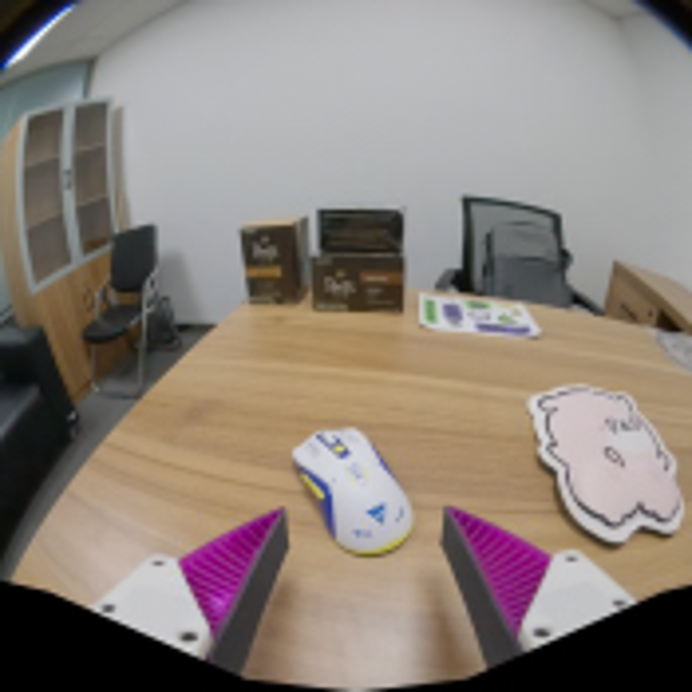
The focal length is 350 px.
Give me the range from the camera to pixel 642,440. Tell me briefly.

Pixel 642,440 lies at roughly 26.9 cm from the camera.

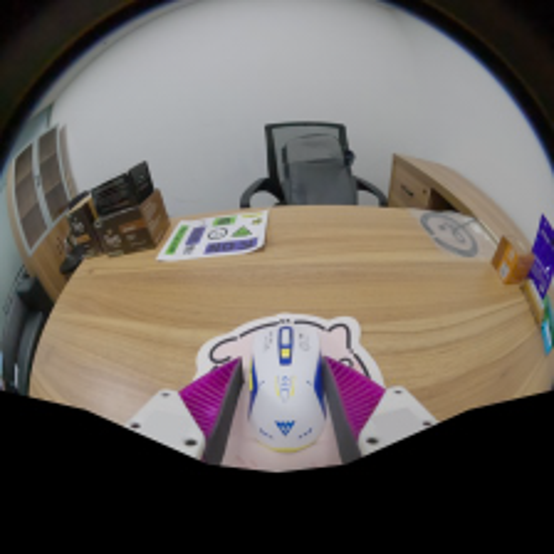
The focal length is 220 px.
Give me the range from the camera to pixel 270,152. Tell me briefly.

Pixel 270,152 lies at roughly 95.4 cm from the camera.

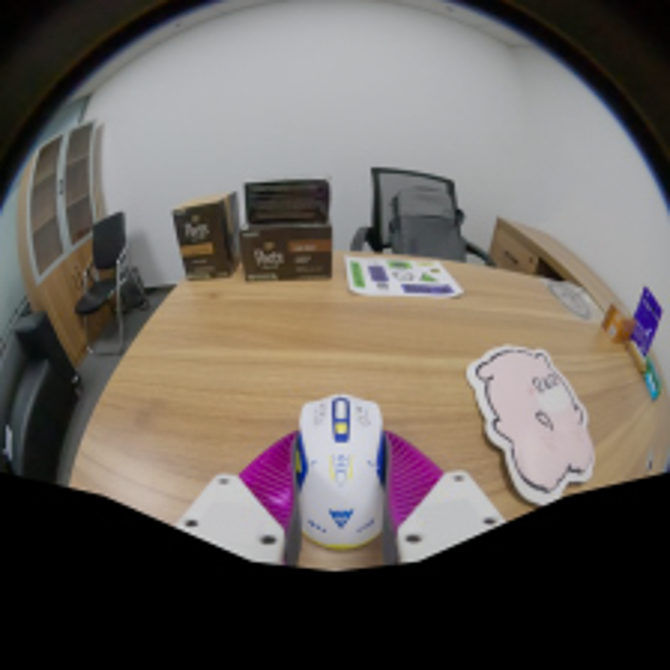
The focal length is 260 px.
Give me the range from the camera to pixel 354,204. Tell me briefly.

Pixel 354,204 lies at roughly 145.9 cm from the camera.

